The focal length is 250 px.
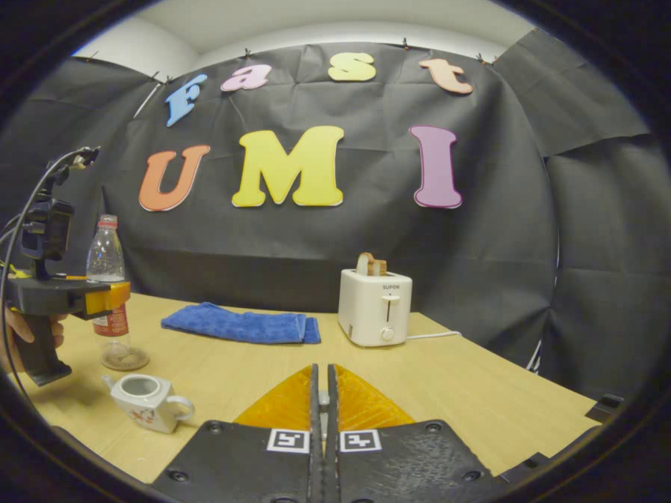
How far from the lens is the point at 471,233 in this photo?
0.669 metres

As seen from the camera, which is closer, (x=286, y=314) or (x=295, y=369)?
(x=295, y=369)

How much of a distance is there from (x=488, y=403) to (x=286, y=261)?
0.643 metres

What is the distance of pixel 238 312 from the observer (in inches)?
26.35

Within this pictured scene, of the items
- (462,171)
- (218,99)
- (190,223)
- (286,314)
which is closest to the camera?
(286,314)

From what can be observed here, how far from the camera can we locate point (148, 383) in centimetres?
15.3

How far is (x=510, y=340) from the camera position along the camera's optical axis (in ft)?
1.967

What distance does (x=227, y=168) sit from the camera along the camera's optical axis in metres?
0.748

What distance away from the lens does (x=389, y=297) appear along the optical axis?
0.461m

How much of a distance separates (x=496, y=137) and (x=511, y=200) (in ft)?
0.900

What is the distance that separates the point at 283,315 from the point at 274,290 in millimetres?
155

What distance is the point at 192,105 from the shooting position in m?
0.814

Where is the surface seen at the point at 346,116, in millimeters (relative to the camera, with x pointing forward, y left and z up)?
(742, -45, 551)

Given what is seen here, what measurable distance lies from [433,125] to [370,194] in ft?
1.248

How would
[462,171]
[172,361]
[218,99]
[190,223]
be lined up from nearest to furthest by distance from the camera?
1. [172,361]
2. [462,171]
3. [190,223]
4. [218,99]

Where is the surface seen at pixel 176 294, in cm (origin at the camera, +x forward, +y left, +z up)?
(71.1, 56.4, -16.9)

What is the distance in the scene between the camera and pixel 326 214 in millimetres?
717

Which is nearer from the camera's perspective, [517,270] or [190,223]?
[517,270]

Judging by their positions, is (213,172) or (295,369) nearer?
(295,369)

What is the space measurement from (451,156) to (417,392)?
735mm

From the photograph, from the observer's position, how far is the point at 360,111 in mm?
739

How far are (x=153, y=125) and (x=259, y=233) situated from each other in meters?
0.966

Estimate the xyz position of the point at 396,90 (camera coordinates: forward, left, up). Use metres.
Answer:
(0.726, -0.250, 0.723)
